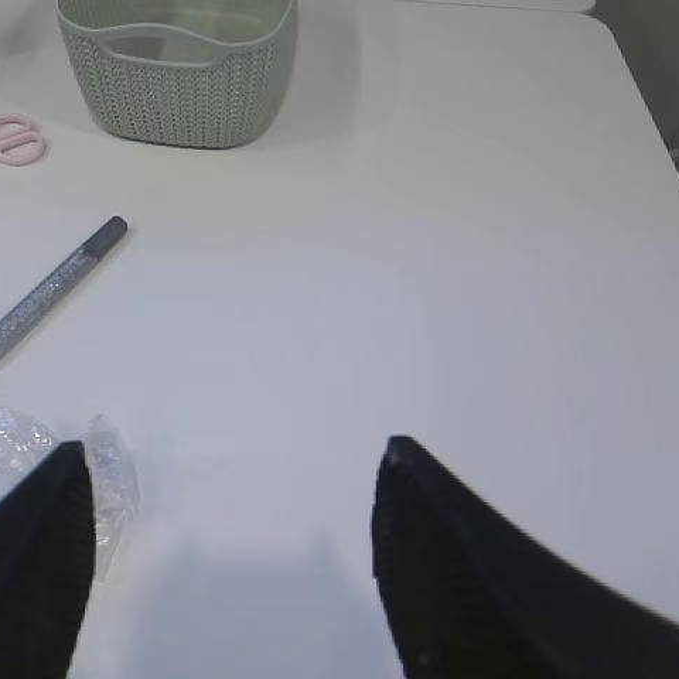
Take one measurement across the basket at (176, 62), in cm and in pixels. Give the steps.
Real size ≈ 14.6 cm
Opposite edges: (74, 74), (290, 74)
Size in the image = 290 - 74 = 216 px
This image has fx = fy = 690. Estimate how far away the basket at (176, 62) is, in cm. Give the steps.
Distance = focal length * real size / size in the image = 690 * 14.6 / 216 = 46.6 cm
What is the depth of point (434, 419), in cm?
37.2
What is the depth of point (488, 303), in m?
0.421
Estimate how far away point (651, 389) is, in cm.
38.7
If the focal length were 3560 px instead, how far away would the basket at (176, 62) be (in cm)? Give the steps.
Distance = focal length * real size / size in the image = 3560 * 14.6 / 216 = 240.6 cm
